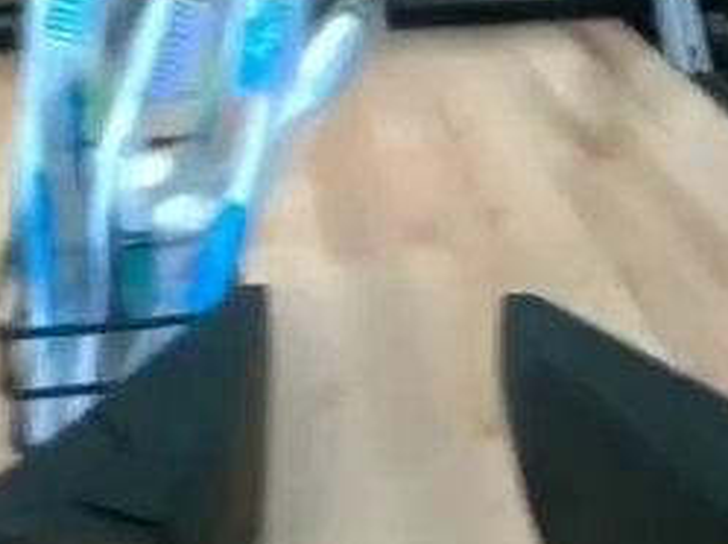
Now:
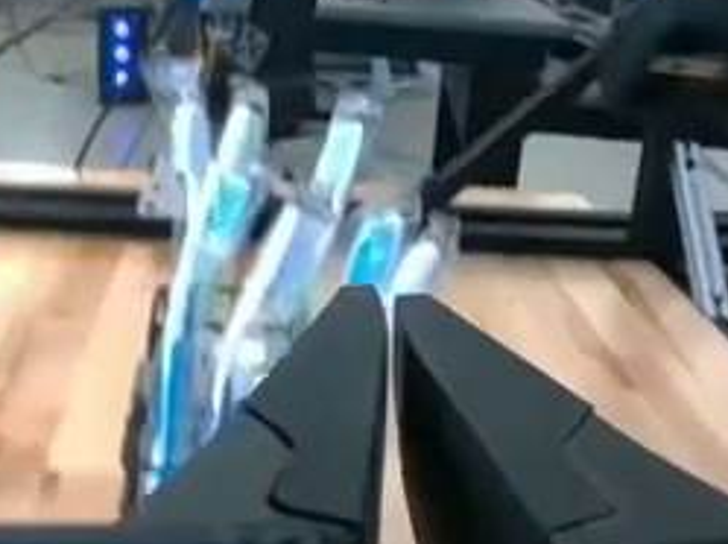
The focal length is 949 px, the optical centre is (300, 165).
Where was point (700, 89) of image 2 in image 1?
moved
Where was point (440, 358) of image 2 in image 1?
on the gripper
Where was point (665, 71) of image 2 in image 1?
moved
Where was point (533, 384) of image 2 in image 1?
on the gripper
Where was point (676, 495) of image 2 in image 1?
on the gripper
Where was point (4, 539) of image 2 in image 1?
on the gripper
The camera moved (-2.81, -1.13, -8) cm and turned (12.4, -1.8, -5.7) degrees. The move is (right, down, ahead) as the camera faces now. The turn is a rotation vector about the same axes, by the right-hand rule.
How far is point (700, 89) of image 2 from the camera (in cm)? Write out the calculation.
In image 1: it moved, so can't triangulate
Estimated depth ≈ 41.6 cm
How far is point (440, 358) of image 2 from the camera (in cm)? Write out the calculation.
In image 1: it moves with the camera, so can't triangulate
Estimated depth ≈ 8.7 cm
